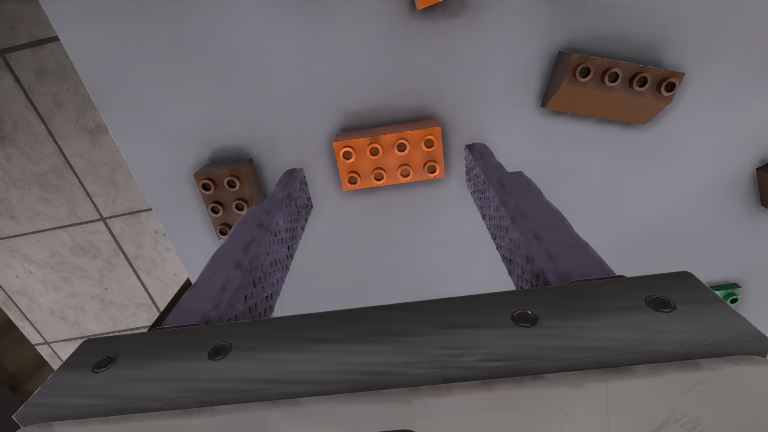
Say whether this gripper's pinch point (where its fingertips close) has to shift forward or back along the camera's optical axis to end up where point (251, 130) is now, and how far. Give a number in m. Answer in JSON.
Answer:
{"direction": "forward", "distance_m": 0.035}

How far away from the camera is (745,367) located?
55 millimetres

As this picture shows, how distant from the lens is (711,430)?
1.90 inches

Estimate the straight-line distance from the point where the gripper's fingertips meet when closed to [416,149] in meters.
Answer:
0.033

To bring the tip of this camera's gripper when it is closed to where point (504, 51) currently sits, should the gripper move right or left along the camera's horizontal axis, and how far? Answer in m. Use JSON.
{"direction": "right", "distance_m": 0.068}

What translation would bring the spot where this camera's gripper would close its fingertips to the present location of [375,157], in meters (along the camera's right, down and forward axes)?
(-0.006, -0.013, 0.018)

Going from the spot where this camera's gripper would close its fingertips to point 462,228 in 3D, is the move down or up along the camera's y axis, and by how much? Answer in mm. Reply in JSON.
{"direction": "down", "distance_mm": 30}

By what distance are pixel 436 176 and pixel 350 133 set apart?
59mm

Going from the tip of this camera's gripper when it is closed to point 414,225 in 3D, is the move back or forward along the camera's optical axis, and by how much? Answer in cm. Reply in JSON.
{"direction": "forward", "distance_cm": 6.6}

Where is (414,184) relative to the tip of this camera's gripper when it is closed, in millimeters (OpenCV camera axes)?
(20, 0, 51)

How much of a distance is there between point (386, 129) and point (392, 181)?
0.032 metres

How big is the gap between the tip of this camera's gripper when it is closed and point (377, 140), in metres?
0.030

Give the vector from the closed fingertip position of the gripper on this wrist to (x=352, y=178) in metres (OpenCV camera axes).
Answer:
(-0.020, -0.002, 0.028)

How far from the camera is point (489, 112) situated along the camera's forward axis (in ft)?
0.774

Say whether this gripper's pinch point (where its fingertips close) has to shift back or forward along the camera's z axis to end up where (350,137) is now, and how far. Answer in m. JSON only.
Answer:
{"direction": "forward", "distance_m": 0.022}

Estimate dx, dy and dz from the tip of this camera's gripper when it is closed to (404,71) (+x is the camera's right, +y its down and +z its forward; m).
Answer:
(0.011, -0.064, 0.018)

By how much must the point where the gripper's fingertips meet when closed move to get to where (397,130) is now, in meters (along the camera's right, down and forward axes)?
(0.007, -0.030, 0.020)

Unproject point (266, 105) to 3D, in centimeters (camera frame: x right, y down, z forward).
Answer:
(-7.2, -6.8, 23.5)

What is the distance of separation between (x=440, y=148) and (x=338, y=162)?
6.2cm

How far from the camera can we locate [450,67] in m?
0.224
